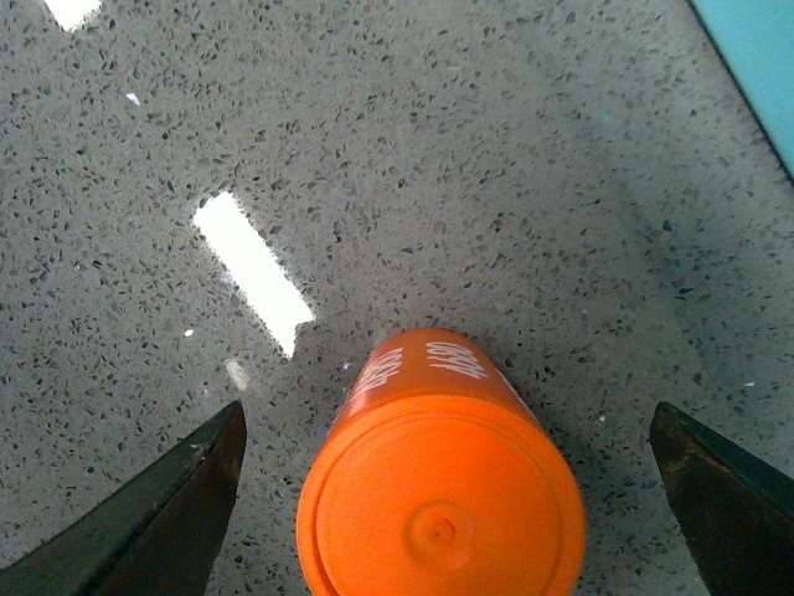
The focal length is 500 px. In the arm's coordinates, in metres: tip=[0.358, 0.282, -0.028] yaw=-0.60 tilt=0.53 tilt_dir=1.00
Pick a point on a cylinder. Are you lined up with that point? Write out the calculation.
Cylinder: pixel (441, 496)
Spot straight below the gripper: (436, 414)
Offset right in the picture ≈ 0.000 m
Offset up in the picture ≈ -0.006 m
Picture right, in the arm's axes = (cos(yaw), sin(yaw)) = (cos(-0.60), sin(-0.60)) = (0.825, -0.565)
Picture up, in the arm's axes = (-sin(yaw), cos(yaw)) = (0.565, 0.825)
Move = offset right * picture right + offset up * picture up = 0.000 * (0.825, -0.565) + (-0.006) * (0.565, 0.825) = (-0.003, -0.005) m
Target = tip + move = (0.358, 0.282) + (-0.003, -0.005) = (0.355, 0.277) m
Length of the move = sqrt((-0.003)^2 + (-0.005)^2) = 0.006 m
Lined up (within 0.02 m)? 0.006 < 0.02, so yes
